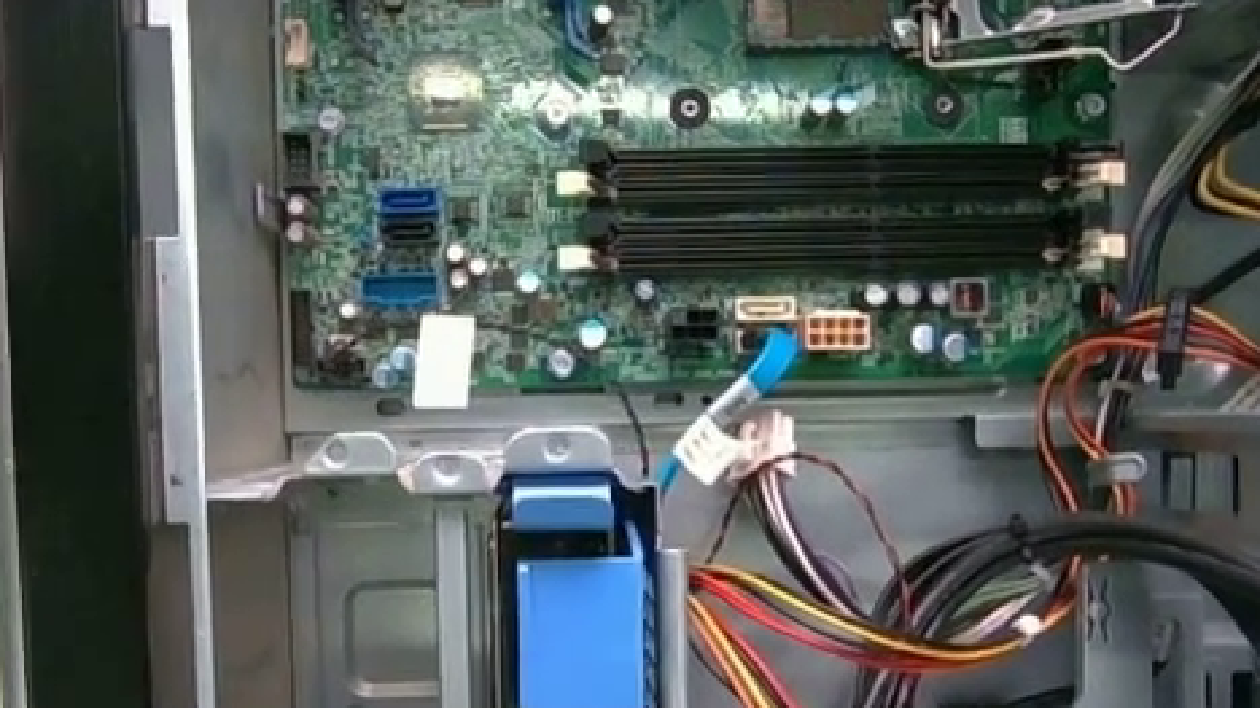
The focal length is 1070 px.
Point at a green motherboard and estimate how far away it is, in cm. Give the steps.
Location: (607, 111)
Edge pixels: (284, 95), (1107, 95)
Size in pixels = 1107 - 284 = 823 px
Physical size ~ 24.4 cm
Distance from the camera = focal length * physical size / size in pixels = 1070 * 24.4 / 823 = 31.7 cm
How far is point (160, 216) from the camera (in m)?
0.164
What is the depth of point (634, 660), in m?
0.178
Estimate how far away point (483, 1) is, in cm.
31.3
